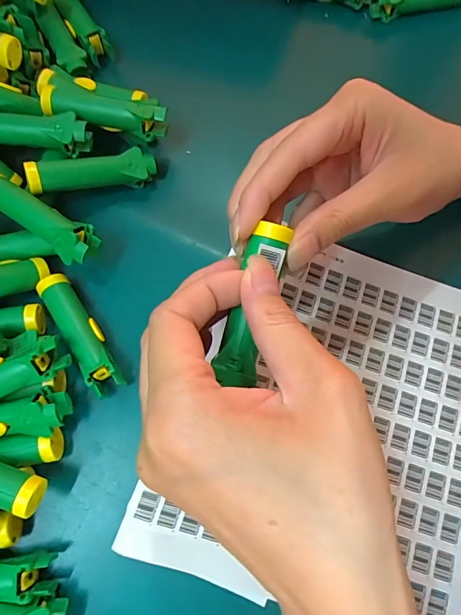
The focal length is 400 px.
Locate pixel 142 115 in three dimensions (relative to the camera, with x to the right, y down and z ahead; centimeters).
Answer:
(-5.6, -12.2, 25.7)

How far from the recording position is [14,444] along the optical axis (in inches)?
8.72

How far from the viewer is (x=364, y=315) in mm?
260

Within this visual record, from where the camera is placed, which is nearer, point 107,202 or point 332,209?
point 332,209

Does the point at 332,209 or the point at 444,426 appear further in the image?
the point at 444,426

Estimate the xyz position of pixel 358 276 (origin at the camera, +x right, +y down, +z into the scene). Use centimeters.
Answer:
(8.4, -2.1, 26.5)

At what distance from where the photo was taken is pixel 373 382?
251 millimetres

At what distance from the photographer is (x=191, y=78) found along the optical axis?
1.303 feet

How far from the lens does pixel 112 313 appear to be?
0.27 metres

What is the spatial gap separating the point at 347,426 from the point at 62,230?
18.9 cm

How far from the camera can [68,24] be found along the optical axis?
310mm

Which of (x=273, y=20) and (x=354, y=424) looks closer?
(x=354, y=424)

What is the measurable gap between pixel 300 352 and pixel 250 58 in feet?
1.13

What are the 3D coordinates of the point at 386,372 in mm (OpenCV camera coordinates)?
(98, 41, 253)

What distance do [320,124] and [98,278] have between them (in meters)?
0.17

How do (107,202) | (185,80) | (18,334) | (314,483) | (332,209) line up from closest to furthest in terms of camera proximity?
(314,483) < (332,209) < (18,334) < (107,202) < (185,80)

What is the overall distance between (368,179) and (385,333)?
0.11 m

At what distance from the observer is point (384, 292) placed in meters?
0.27

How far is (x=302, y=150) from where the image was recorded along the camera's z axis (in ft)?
0.57

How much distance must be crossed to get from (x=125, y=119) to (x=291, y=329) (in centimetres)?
19.8

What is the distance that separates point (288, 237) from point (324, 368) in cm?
6.8

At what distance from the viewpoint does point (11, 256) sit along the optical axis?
25.1 centimetres

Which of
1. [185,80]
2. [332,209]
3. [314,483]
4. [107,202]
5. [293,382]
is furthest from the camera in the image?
[185,80]
